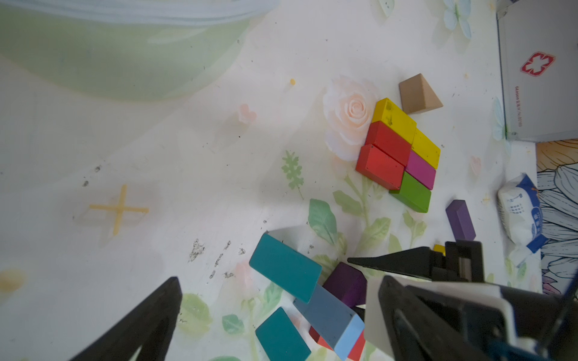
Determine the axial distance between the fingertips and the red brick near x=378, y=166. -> 14.9 cm.
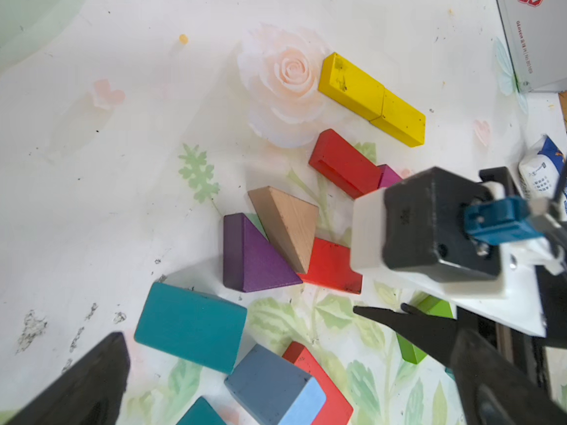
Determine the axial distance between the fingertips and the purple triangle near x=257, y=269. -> 8.2 cm.
